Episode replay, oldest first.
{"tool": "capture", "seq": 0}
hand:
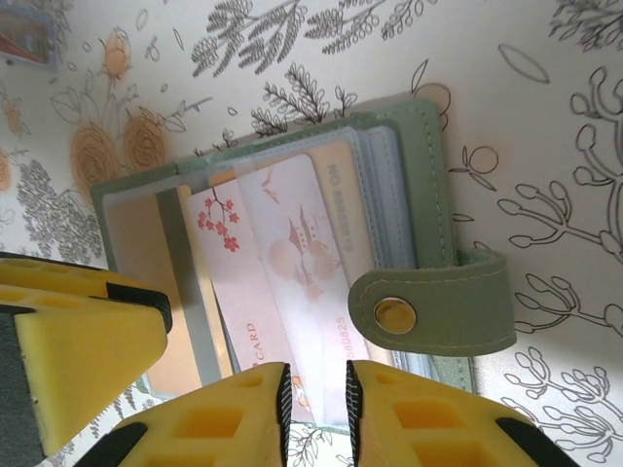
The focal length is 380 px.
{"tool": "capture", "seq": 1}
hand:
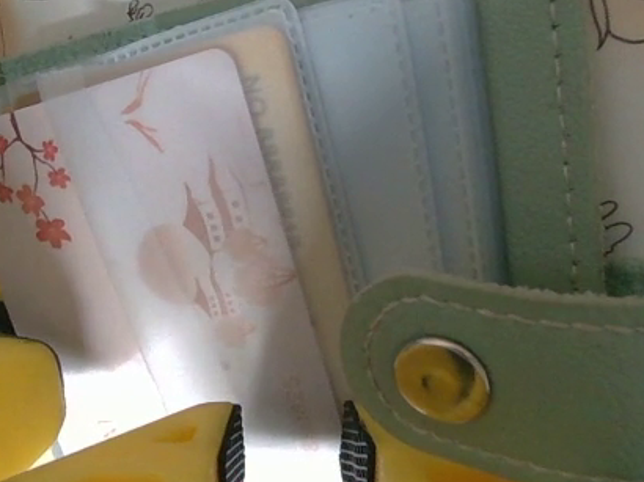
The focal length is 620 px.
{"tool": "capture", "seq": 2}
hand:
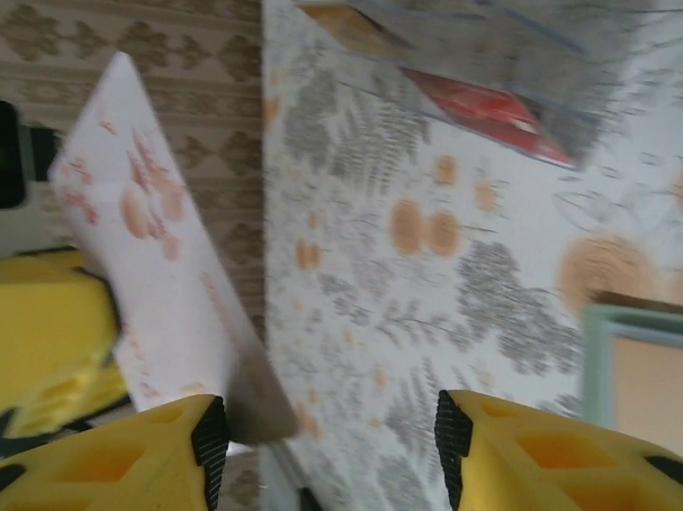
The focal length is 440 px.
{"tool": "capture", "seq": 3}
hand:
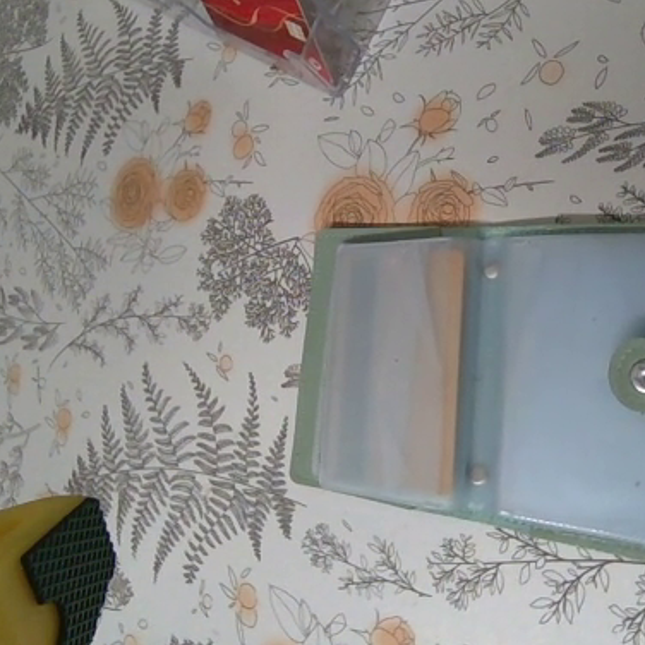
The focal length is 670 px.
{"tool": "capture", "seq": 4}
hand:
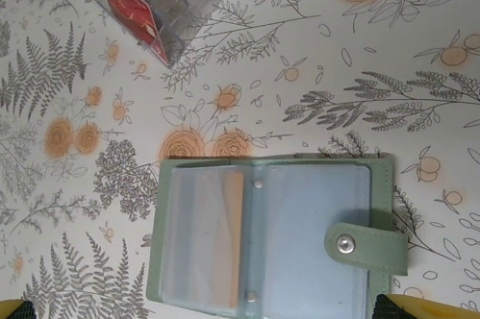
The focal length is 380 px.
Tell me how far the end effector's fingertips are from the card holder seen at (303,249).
137 millimetres
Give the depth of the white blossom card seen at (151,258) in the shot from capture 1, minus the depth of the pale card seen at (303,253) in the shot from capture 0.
-23 millimetres
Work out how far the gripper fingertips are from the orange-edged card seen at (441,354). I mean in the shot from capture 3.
141 millimetres
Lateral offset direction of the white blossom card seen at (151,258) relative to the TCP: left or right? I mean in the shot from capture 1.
Left
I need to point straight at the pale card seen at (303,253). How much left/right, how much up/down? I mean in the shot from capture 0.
4 millimetres to the left / 18 millimetres up
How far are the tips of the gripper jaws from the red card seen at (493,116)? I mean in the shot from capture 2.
160 millimetres
